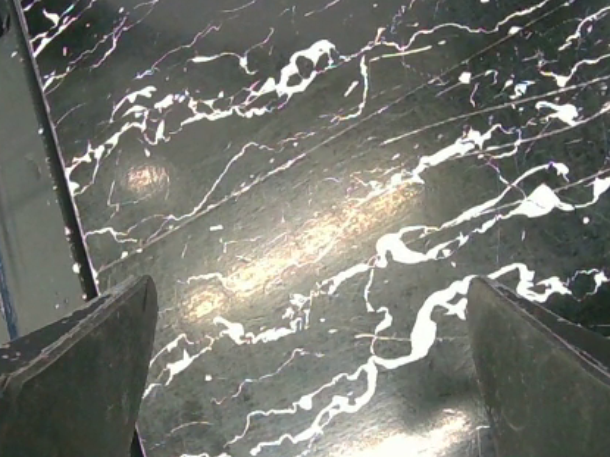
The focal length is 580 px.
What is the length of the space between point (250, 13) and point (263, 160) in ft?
0.34

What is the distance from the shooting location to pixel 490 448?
265 mm

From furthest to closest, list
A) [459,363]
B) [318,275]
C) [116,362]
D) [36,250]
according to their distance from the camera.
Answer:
[36,250], [318,275], [459,363], [116,362]

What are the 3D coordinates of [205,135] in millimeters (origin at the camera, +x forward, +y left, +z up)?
(364, 63, 59)

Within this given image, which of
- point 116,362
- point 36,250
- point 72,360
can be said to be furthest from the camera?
point 36,250

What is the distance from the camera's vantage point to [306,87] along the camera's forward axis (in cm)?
34.6

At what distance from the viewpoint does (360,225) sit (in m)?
0.31

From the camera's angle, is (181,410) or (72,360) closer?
(72,360)

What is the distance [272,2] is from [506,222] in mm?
207

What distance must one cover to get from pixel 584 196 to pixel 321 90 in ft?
0.52

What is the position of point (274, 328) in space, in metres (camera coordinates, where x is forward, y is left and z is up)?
(0.318, 0.017, -0.055)

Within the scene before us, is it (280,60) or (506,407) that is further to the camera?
(280,60)

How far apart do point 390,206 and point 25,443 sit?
0.24 metres

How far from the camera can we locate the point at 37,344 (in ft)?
0.33

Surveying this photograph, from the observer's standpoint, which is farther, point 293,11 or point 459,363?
point 293,11

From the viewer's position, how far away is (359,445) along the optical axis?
0.941 feet

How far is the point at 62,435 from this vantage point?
3.77 inches

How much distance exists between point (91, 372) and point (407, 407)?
206 mm

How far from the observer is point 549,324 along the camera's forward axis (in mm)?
107

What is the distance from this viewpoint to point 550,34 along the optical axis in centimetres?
29.9

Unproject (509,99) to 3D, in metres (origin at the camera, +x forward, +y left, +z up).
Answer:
(0.299, -0.108, 0.068)

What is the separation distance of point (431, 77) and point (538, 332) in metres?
0.24

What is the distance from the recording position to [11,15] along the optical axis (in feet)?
1.51
